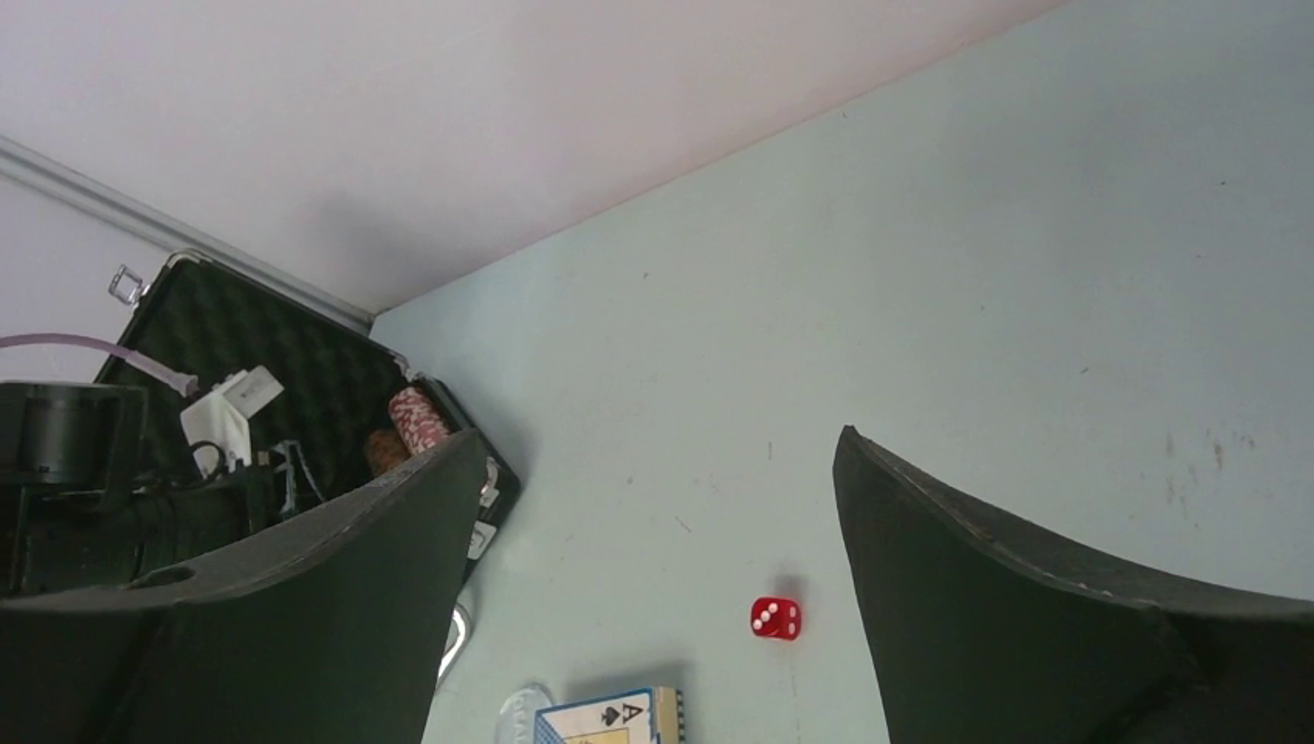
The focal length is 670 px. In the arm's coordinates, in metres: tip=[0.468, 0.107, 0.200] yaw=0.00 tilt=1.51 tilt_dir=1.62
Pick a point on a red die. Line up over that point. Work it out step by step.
Red die: pixel (778, 616)
Where the gripper would land: (969, 612)
Gap right in the image ≈ -0.079 m
Gap up in the image ≈ 0.009 m
Image right, in the arm's axes = (cos(yaw), sin(yaw)) = (cos(0.00), sin(0.00)) = (1.000, 0.000)
Image up, in the arm's axes = (-sin(yaw), cos(yaw)) = (0.000, 1.000)
Move = gap right × image right + gap up × image up = -0.079 × (1.000, 0.000) + 0.009 × (0.000, 1.000) = (-0.079, 0.009) m
New position = tip + move = (0.468, 0.107) + (-0.079, 0.009) = (0.389, 0.116) m
Length of the move = √((-0.079)² + 0.009²) = 0.080 m
Lined up before the move (within 0.02 m)? 0.080 ≥ 0.02, so no
